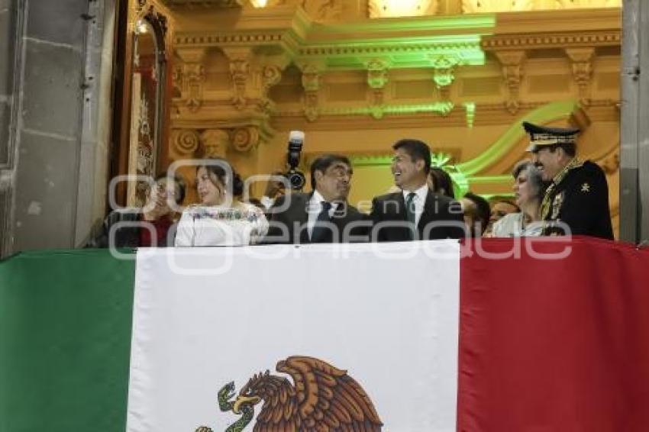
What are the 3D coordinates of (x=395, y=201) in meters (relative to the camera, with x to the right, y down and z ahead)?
(0.46, -0.10, 9.02)

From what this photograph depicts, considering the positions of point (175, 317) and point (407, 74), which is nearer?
point (175, 317)

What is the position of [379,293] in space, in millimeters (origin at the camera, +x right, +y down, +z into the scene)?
(322, 451, 8109)

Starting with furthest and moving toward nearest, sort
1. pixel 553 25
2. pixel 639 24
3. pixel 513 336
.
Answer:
1. pixel 553 25
2. pixel 639 24
3. pixel 513 336

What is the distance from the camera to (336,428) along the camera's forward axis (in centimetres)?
812

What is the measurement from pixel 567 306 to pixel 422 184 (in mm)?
1667

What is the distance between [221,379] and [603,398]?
2.26 metres

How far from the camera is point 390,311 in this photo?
8070mm

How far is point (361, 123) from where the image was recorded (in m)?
14.8

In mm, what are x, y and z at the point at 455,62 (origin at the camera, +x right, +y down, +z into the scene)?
(1362, -1600, 14484)

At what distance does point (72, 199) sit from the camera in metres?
10.1

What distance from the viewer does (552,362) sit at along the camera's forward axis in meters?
7.70

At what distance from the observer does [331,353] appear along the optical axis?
816 centimetres

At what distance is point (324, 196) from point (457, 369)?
1.78m

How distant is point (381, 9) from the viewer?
591 inches

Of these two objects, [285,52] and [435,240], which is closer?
[435,240]

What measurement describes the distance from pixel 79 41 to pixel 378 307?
3592mm

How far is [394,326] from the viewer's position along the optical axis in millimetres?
8047

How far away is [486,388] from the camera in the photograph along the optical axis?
784 centimetres

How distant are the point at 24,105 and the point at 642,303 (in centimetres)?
473

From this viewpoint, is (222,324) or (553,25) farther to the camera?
(553,25)

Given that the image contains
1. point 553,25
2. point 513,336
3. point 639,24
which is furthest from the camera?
point 553,25

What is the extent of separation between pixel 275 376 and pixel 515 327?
1464 millimetres
